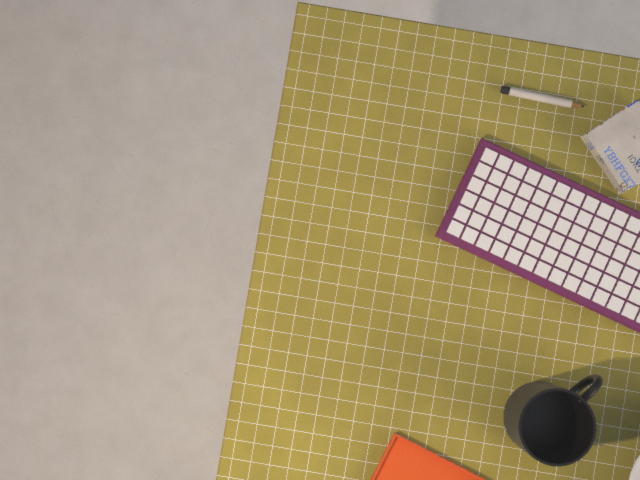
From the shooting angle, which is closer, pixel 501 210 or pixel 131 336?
pixel 501 210

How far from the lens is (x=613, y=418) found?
4.413 feet

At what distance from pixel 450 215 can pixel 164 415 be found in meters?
0.84

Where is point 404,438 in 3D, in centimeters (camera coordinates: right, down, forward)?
(10.0, 23.4, 133.4)

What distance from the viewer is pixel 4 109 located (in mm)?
2009

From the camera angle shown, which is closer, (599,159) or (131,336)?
(599,159)

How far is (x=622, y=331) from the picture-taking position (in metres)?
1.35

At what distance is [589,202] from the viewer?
1341 millimetres

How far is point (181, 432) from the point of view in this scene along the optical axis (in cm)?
198.1

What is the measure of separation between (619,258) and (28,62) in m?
1.16

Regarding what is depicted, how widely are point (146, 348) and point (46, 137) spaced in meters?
0.41

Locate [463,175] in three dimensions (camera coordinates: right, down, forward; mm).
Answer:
(172, -77, 1353)

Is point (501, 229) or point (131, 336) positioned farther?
point (131, 336)

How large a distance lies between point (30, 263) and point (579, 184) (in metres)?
1.05

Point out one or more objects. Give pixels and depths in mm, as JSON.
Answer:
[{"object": "pen", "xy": [539, 97], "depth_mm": 1355}, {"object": "box", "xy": [618, 147], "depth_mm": 1333}]

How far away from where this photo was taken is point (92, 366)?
6.519 feet

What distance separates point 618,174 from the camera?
52.43 inches

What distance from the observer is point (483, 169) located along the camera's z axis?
1.34m
